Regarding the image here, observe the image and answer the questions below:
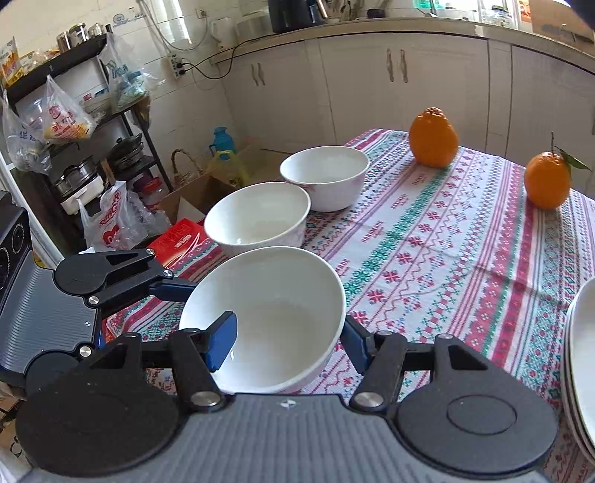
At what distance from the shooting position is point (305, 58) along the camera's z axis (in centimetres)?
108.2

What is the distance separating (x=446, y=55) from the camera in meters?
0.666

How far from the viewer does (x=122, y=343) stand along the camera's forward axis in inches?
3.13

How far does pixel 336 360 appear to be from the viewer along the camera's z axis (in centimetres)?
20.2

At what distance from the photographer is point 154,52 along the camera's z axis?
1173 millimetres

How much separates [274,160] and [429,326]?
169.8cm

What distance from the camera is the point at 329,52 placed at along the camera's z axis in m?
0.985

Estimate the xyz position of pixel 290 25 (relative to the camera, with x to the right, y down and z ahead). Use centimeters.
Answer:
(1.1, -111.2, 99.9)

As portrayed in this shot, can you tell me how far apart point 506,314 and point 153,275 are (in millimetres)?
295

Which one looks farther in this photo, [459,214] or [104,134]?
[104,134]

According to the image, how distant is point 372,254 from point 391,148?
0.272 m

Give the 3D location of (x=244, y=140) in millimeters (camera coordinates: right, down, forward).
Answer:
(-299, -782, 1770)

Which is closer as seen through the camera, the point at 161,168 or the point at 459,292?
the point at 459,292

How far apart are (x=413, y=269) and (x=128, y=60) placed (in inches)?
51.54

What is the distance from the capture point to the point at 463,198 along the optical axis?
31.0cm

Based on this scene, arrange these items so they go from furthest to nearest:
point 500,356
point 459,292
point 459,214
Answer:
point 459,214, point 459,292, point 500,356

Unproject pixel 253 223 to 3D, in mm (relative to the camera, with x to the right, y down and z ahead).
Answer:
(-40, -37, 321)

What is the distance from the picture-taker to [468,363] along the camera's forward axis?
0.231 ft

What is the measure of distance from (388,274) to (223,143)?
61.91 inches

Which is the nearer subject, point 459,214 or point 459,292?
point 459,292

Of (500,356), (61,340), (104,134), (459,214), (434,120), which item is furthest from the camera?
(104,134)

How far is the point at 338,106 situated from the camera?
3.837 feet

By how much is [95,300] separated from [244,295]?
0.101 m
